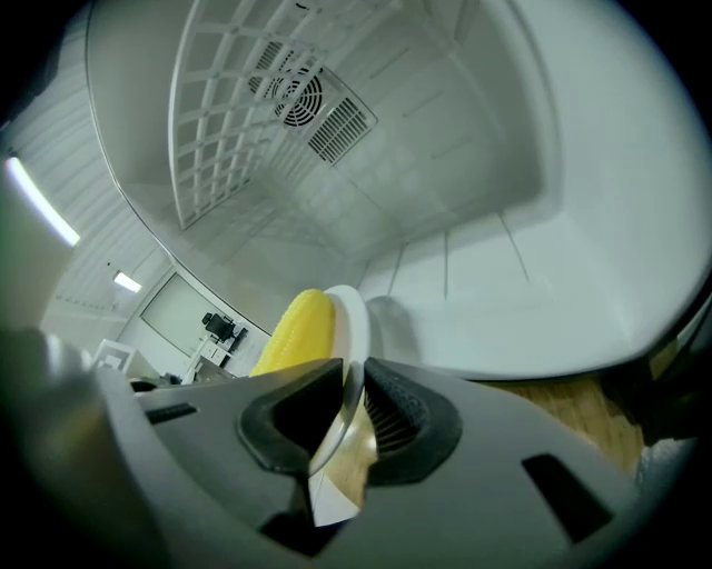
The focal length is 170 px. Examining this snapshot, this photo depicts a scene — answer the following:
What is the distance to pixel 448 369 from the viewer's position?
95 mm

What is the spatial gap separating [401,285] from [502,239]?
114mm

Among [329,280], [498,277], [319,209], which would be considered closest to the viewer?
[498,277]

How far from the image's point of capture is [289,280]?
0.944 feet

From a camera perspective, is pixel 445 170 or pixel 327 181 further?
pixel 327 181

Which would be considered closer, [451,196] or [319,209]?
[451,196]

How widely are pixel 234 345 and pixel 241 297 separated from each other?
3.899 m

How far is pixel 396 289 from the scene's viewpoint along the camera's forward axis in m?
0.187

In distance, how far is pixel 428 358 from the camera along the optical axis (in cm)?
11.0

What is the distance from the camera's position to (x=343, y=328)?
0.138 metres

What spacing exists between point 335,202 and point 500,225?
0.230 meters

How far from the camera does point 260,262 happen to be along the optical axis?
0.259 meters

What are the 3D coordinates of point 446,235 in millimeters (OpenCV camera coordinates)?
(110, -56, 186)

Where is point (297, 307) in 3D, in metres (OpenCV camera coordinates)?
(-0.054, 0.024, 0.147)

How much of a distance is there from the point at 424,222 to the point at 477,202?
0.237ft

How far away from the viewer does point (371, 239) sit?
279mm

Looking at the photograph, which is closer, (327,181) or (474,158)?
(474,158)

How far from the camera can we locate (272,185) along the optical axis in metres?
0.267

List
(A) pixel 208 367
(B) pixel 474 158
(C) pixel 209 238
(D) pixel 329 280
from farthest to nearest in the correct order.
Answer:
(A) pixel 208 367 > (D) pixel 329 280 > (C) pixel 209 238 > (B) pixel 474 158

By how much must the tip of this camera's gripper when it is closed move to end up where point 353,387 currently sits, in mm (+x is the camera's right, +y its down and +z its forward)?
(5, 22, 0)

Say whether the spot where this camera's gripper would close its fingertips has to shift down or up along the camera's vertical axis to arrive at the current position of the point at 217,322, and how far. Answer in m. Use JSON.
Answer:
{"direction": "down", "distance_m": 0.808}

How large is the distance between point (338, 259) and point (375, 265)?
125 mm

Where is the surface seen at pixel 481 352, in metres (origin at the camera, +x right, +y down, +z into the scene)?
(0.078, 0.045, 0.087)

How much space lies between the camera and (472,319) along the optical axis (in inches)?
4.15

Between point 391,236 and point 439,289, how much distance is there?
0.133 metres

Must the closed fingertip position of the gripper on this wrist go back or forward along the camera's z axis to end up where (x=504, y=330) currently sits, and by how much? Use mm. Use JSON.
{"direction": "back", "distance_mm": 23}

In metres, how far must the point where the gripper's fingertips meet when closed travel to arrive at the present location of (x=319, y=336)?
0.038
